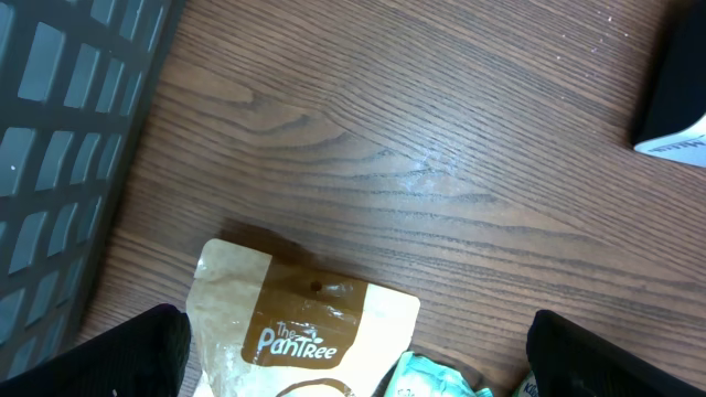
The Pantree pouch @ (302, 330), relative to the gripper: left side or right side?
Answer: From what I can see, left.
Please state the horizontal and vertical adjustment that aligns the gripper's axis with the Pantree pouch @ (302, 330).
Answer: The gripper should go 32 mm left and 103 mm down.
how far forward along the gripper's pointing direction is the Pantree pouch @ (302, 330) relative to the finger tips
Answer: The Pantree pouch @ (302, 330) is 97 mm ahead.
